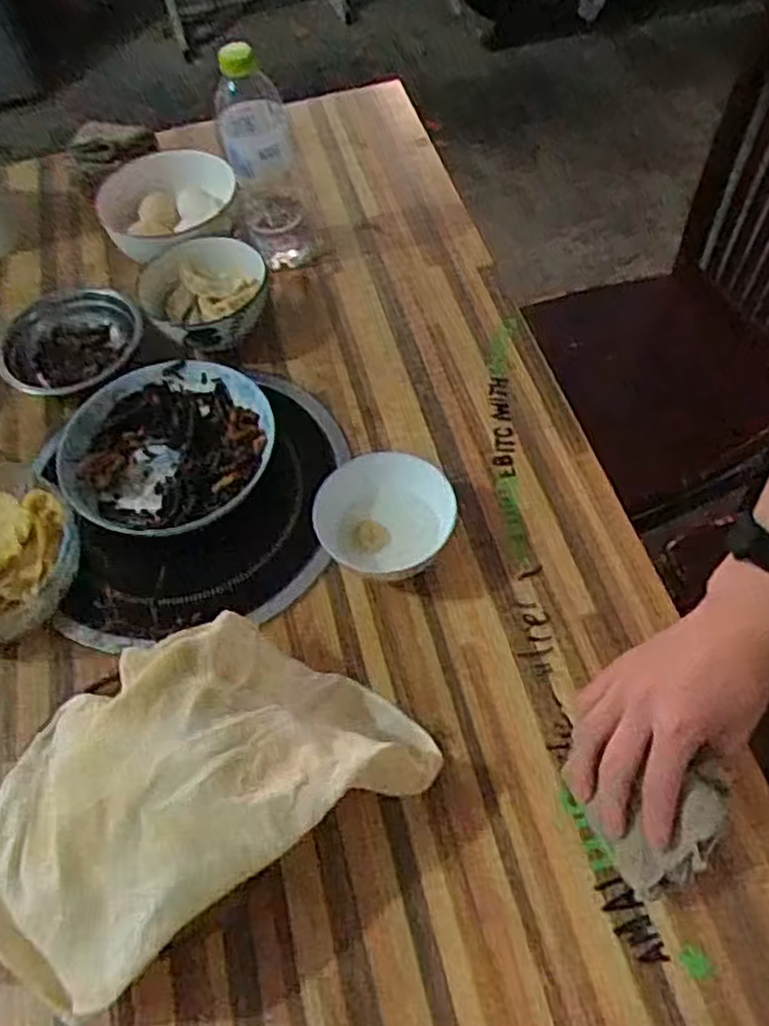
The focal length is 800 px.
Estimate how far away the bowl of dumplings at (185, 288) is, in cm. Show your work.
Opposite edges: (137, 293), (268, 293)
Actual span ≈ 13.6 cm
Span in the image = 268 - 137 = 131 px
Depth = focal length * actual span / span in the image = 800 * 13.6 / 131 = 83.1 cm
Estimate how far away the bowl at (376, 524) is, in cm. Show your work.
Opposite edges: (311, 516), (458, 516)
Actual span ≈ 12.0 cm
Span in the image = 458 - 311 = 147 px
Depth = focal length * actual span / span in the image = 800 * 12.0 / 147 = 65.3 cm
